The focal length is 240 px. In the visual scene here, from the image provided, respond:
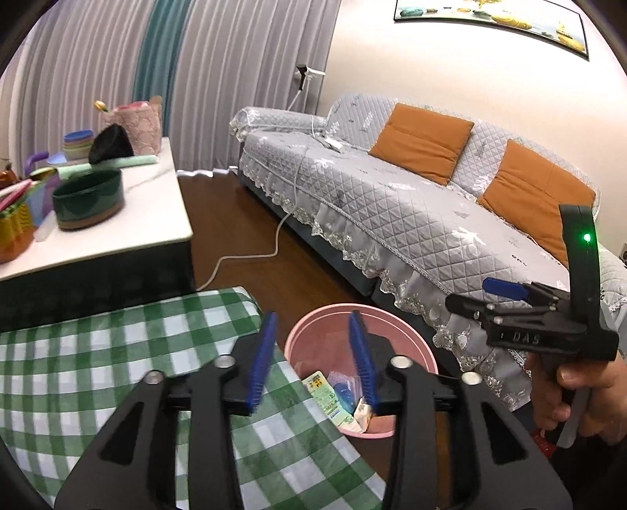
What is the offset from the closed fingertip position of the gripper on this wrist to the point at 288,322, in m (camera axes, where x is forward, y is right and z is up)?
(0.585, -0.078, -0.169)

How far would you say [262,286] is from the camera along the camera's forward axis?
82.6 centimetres

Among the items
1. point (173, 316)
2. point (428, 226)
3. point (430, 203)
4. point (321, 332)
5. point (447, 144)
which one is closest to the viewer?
point (173, 316)

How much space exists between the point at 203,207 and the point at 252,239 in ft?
1.490

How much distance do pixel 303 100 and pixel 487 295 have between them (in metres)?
2.139

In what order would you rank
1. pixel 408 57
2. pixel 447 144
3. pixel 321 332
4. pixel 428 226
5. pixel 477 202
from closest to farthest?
pixel 321 332 → pixel 428 226 → pixel 477 202 → pixel 447 144 → pixel 408 57

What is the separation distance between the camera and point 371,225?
2.289 ft

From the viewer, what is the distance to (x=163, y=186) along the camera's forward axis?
40.8 centimetres

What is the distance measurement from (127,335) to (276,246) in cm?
84.0

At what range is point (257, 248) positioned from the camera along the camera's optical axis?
1021mm

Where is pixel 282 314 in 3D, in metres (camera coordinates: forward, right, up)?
(0.737, -0.098, -0.184)

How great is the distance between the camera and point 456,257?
1.627 feet

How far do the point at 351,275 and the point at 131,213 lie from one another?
686mm

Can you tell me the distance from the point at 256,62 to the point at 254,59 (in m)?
0.032

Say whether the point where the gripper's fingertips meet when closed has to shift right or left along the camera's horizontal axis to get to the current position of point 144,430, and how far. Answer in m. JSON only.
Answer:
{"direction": "left", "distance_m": 0.044}

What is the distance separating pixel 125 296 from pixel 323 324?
32.5cm

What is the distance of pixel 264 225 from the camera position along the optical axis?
1213 mm

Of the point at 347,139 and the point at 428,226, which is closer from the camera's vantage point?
the point at 428,226

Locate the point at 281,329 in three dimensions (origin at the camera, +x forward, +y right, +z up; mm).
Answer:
(686, -97, -216)

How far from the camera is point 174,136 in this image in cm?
157.8

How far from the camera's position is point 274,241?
3.601 ft

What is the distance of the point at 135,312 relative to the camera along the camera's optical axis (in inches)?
10.24

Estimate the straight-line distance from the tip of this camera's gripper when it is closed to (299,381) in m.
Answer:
0.161

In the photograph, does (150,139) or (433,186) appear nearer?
(150,139)

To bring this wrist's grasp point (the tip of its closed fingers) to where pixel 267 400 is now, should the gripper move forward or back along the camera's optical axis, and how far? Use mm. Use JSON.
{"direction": "forward", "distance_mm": 90}

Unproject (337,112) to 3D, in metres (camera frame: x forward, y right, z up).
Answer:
(1.630, 0.183, 1.114)

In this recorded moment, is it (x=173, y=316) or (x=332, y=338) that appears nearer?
(x=173, y=316)
